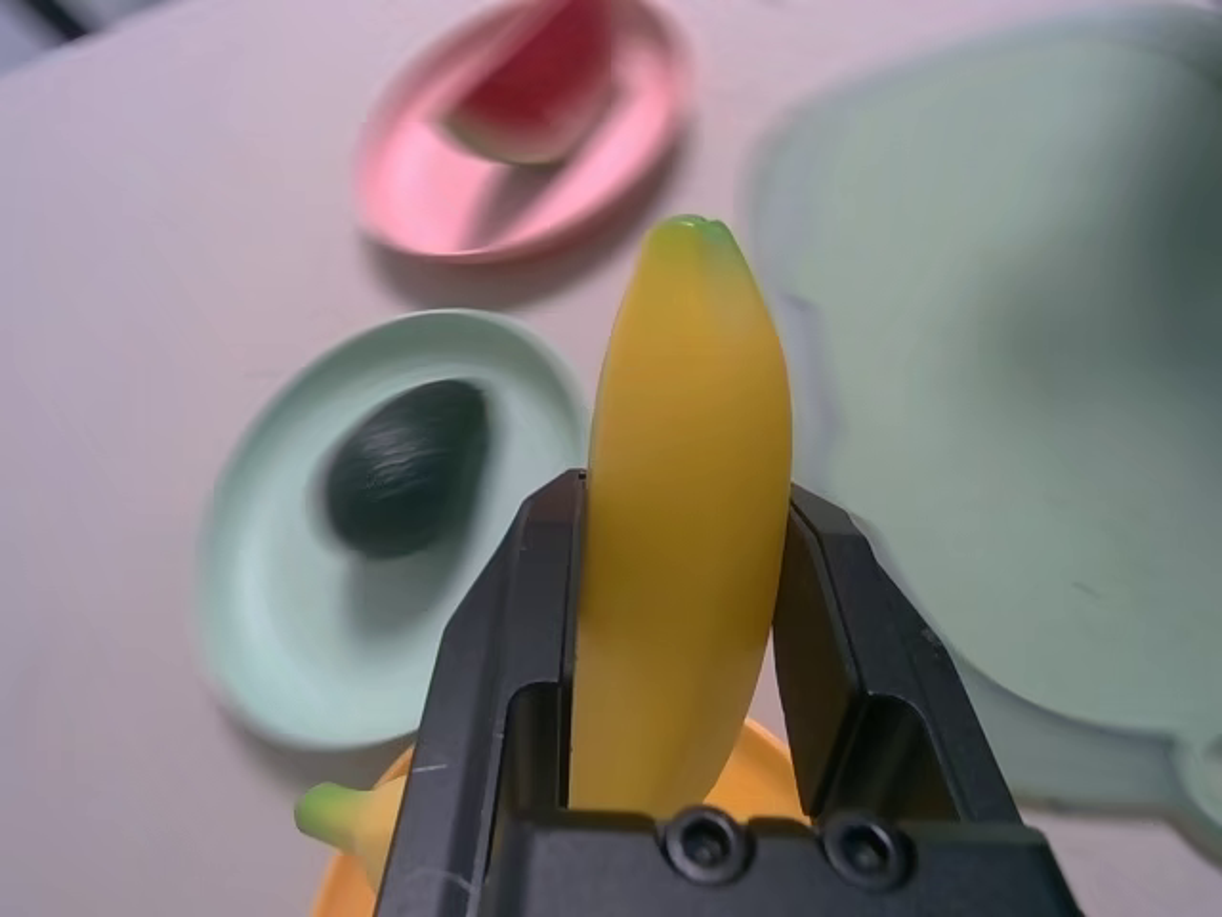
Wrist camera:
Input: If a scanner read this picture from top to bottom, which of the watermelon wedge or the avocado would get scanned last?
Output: The avocado.
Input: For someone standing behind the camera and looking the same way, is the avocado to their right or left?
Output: Left.
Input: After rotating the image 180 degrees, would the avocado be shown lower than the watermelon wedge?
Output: No.
